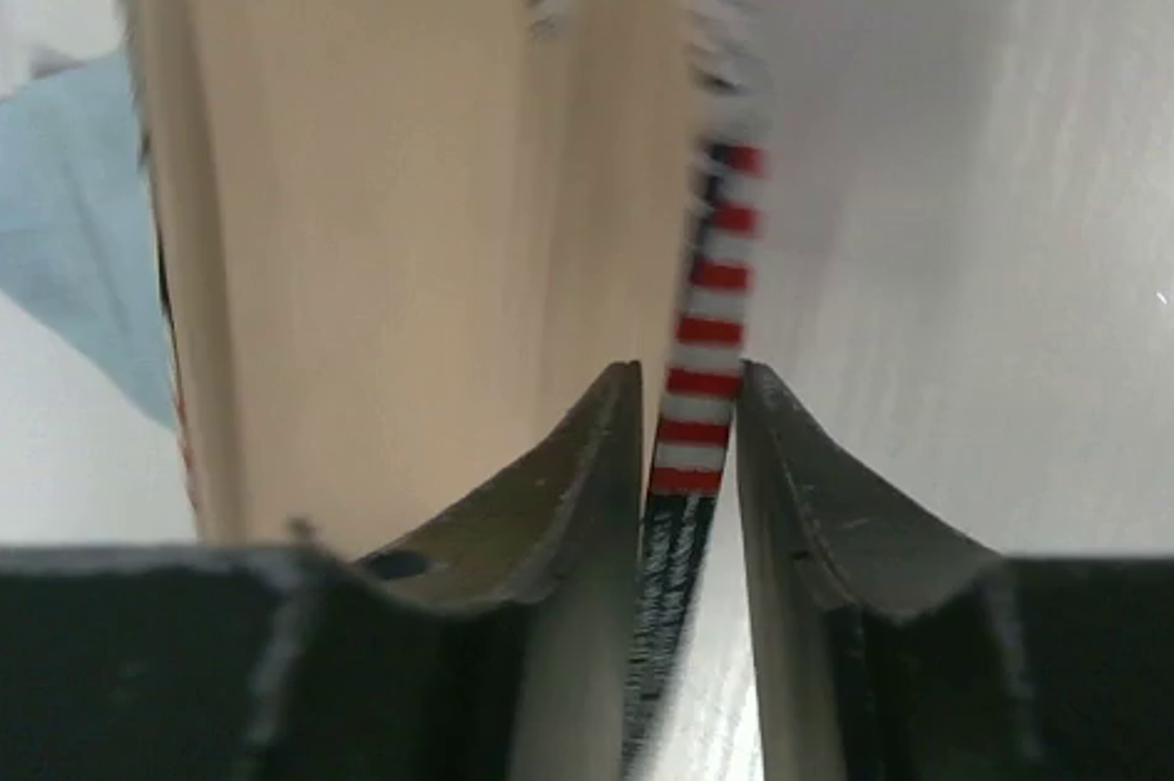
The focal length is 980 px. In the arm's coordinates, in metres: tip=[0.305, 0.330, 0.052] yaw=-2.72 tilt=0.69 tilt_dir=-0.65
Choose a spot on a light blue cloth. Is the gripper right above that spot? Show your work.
Light blue cloth: at (33, 182)
Going straight down, the gripper lands at: (687, 384)
Gap right in the picture ~ -0.185 m
Gap up in the picture ~ 0.014 m
Picture right, in the arm's axes = (cos(yaw), sin(yaw)) = (cos(-2.72), sin(-2.72)) = (-0.912, -0.409)
Picture up, in the arm's axes = (-sin(yaw), cos(yaw)) = (0.409, -0.912)
Move = gap right * picture right + gap up * picture up = -0.185 * (-0.912, -0.409) + 0.014 * (0.409, -0.912) = (0.174, 0.063) m
Target = tip + move = (0.305, 0.330) + (0.174, 0.063) = (0.479, 0.393) m
Distance to move = sqrt(0.174**2 + 0.063**2) = 0.185 m
Lined up (within 0.02 m)? 0.185 >= 0.02, so no
